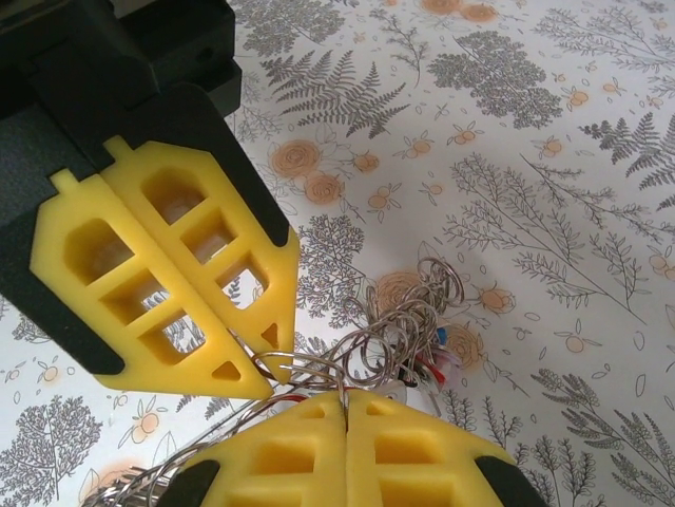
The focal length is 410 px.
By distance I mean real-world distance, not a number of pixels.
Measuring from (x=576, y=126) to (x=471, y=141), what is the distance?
0.08 metres

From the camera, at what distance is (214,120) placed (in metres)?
0.09

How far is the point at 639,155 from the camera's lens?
28.6 centimetres

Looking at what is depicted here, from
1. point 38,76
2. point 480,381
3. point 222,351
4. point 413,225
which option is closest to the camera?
point 38,76

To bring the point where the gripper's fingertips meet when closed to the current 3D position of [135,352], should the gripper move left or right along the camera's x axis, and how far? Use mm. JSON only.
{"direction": "left", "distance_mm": 44}

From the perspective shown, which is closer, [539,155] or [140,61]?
[140,61]

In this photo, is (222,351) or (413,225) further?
(413,225)

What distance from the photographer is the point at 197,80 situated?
122 millimetres

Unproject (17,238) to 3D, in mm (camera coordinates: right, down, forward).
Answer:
(-58, -3, 73)

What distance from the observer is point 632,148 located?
291 millimetres

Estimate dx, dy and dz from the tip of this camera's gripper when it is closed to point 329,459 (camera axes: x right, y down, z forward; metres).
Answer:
(-0.003, -0.004, -0.030)

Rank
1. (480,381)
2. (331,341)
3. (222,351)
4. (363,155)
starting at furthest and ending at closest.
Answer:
(363,155)
(331,341)
(480,381)
(222,351)

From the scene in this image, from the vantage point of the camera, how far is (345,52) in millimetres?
391

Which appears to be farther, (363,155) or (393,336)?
(363,155)

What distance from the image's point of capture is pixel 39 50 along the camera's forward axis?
0.07 meters

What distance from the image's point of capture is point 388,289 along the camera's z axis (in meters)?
0.26

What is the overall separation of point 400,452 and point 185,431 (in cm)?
19.9

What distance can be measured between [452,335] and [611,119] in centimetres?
21.3

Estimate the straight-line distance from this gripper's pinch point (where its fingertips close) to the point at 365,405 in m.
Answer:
0.01

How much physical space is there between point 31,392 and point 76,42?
26.6cm

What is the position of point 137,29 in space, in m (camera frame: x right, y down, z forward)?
(-0.050, -0.056, 0.101)

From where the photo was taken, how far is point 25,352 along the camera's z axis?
27.1cm

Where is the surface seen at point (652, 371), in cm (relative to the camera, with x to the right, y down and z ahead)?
(16.5, 6.3, 21.6)

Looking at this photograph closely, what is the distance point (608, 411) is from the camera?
0.686 ft

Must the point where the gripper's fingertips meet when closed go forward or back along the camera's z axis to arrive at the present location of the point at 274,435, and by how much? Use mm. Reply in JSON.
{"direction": "back", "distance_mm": 22}

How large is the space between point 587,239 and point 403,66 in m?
0.22

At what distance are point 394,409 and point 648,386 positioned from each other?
8.04 inches
